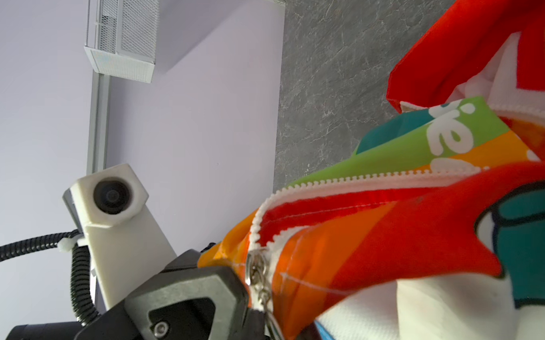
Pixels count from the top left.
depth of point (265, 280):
91mm
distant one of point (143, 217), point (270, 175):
point (270, 175)
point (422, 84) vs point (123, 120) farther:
point (123, 120)
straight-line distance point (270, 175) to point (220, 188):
138mm
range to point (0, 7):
504mm
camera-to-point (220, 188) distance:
674mm
